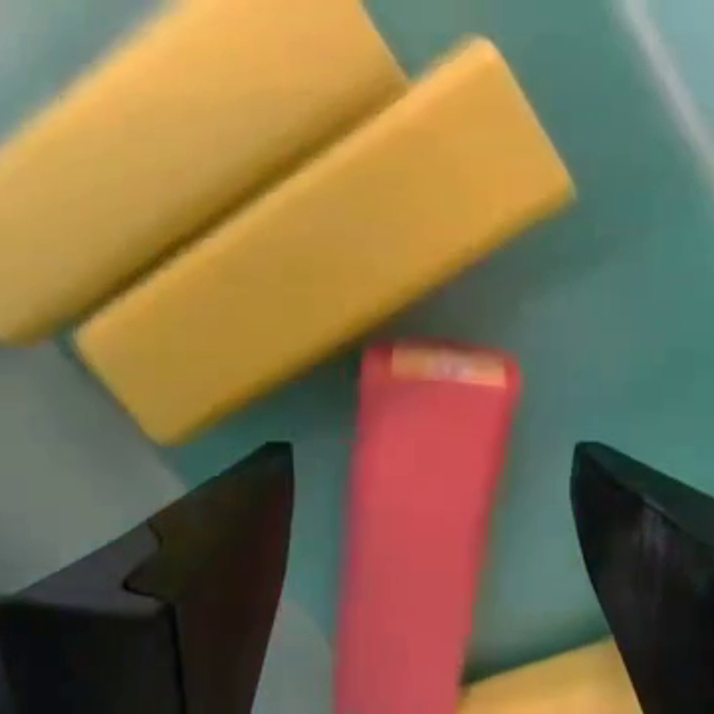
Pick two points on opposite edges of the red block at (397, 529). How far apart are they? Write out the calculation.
Real span ≈ 2.4 cm
Endpoints: (348, 524), (486, 538)
Apparent span = √((486 − 348)² + (538 − 524)²) = 139 px
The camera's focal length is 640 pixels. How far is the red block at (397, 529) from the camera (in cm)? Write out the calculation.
Distance = focal length × real span / apparent span = 640 × 2.4 / 139 = 11.1 cm
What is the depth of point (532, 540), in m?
0.134
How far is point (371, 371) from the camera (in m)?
0.101
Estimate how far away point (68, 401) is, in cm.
12.5
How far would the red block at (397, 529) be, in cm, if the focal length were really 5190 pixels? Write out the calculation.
Distance = focal length × real span / apparent span = 5190 × 2.4 / 139 = 89.6 cm
